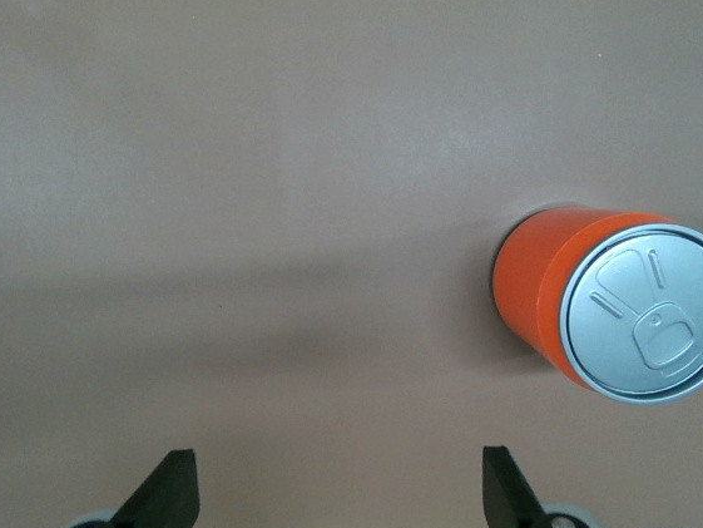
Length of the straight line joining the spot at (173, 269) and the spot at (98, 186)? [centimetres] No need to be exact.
14
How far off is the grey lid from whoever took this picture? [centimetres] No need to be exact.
42
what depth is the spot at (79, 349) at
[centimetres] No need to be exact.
65
